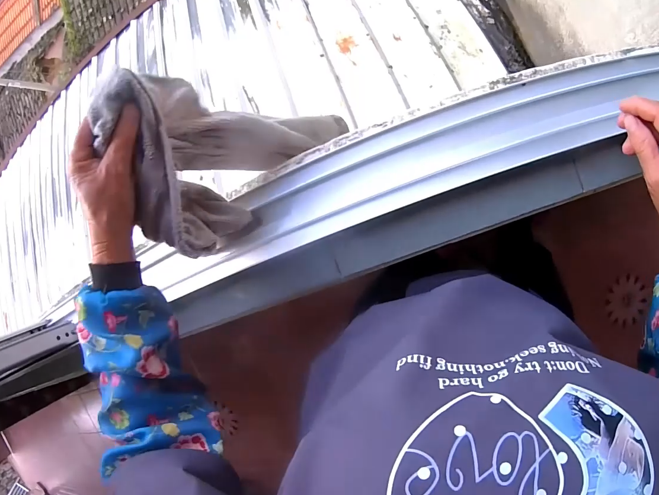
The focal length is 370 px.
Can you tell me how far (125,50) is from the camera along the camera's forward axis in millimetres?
1842

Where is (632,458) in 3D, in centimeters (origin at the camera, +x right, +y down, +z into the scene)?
(16.2, 10.5, 11.8)

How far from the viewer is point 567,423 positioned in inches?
5.80

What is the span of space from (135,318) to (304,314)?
1.09 m

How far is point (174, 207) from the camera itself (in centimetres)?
29.5

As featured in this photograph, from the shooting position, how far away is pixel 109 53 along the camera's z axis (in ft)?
6.13

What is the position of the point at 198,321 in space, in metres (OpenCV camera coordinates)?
(-0.183, 0.100, 0.480)

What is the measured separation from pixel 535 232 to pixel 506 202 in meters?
0.75

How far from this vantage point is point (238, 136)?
38.4cm

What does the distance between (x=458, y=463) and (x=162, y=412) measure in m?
0.26

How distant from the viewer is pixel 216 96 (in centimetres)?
163.4

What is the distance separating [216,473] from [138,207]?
0.24 m

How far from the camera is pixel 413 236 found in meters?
0.39

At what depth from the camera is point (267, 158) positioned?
1.380 ft

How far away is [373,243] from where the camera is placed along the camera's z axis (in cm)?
40.1

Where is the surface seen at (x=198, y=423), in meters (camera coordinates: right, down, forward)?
(-0.117, 0.153, 0.283)

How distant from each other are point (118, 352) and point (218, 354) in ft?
4.36
